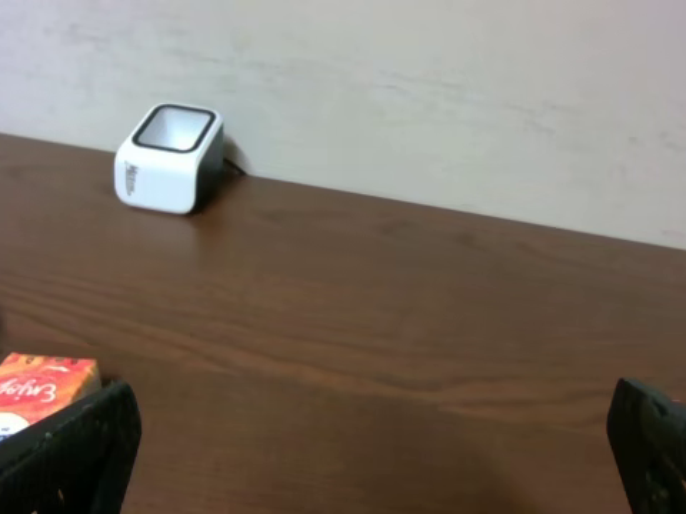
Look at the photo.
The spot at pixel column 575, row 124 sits 52.7 cm from the camera.
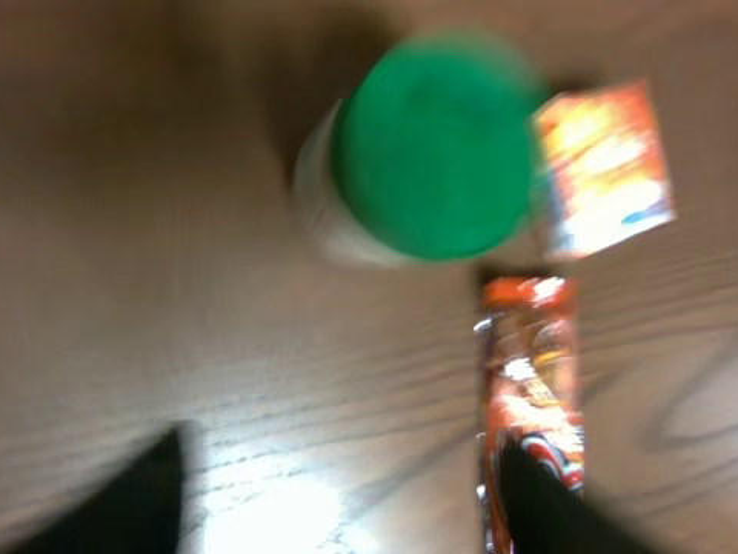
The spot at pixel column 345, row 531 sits 22.8 cm from the camera.
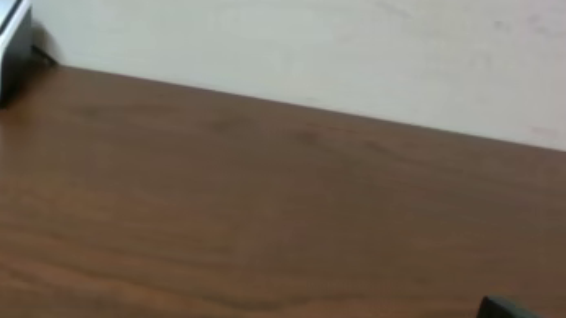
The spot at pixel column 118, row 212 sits 37.5 cm from the camera.
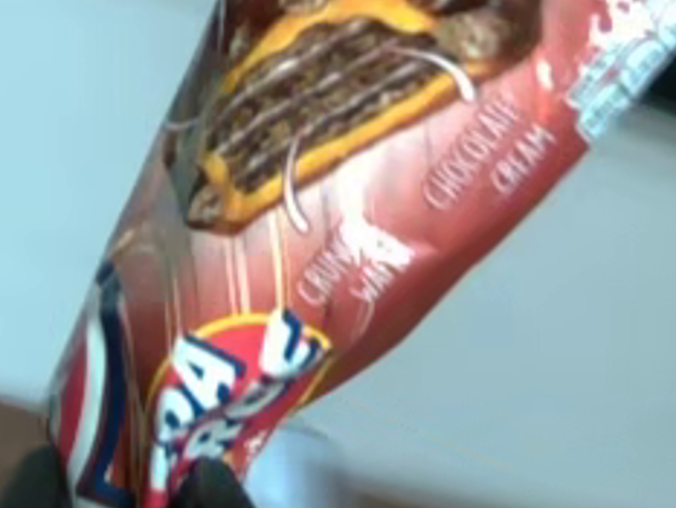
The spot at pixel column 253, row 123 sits 8.9 cm from the camera.
